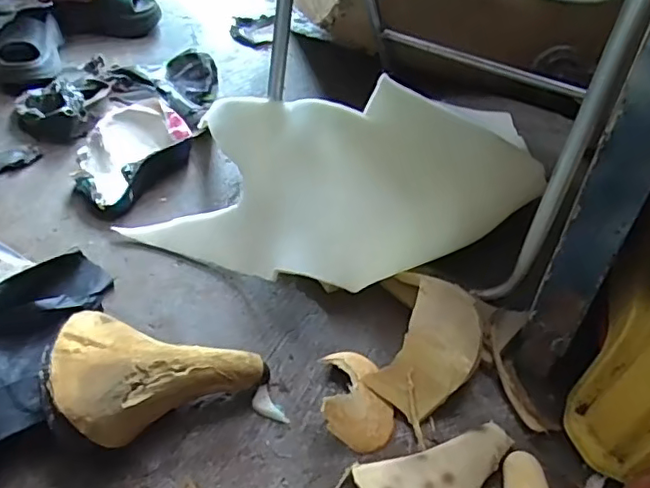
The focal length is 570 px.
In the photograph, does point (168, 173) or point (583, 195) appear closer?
point (583, 195)

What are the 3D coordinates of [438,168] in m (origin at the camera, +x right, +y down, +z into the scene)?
(0.150, -0.100, 0.754)

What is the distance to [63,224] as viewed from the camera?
87.0cm

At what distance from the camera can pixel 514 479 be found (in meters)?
0.599

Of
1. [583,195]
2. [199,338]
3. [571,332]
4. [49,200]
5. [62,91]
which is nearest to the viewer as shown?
[583,195]

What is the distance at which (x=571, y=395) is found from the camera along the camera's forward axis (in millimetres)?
653

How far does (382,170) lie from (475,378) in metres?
0.284

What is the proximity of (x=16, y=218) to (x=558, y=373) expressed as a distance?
2.626ft

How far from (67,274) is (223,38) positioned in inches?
27.50

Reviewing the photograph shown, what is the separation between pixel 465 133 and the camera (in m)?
0.745

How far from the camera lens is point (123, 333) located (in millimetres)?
651

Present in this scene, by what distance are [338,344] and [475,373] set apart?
174 millimetres

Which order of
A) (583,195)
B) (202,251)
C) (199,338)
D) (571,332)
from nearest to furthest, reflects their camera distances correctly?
1. (583,195)
2. (571,332)
3. (199,338)
4. (202,251)

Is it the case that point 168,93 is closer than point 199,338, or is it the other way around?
point 199,338

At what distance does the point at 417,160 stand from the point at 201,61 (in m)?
0.604

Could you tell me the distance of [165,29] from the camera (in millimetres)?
1257

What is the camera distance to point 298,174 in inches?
29.02

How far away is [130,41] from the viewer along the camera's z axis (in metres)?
1.231

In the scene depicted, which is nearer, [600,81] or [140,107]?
[600,81]

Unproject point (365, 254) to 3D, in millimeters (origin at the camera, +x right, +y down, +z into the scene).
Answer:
(51, 13, 716)

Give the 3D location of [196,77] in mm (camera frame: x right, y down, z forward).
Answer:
(-253, -328, 1125)

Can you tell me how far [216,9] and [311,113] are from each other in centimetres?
70.2

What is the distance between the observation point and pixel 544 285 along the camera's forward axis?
61.5 cm
